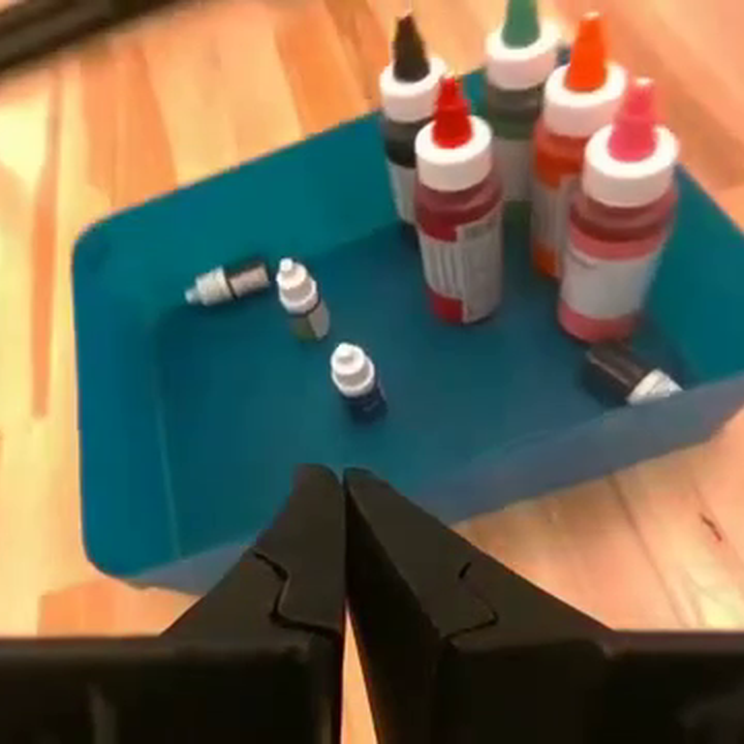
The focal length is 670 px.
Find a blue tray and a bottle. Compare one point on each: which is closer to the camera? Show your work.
Blue tray: pixel (211, 406), depth ~ 34.0 cm
Bottle: pixel (625, 209), depth ~ 22.7 cm
Comparison: 22.7 < 34.0
Closer to the camera: bottle
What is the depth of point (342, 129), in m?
0.316
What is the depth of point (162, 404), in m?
0.348
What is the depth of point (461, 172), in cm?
24.5
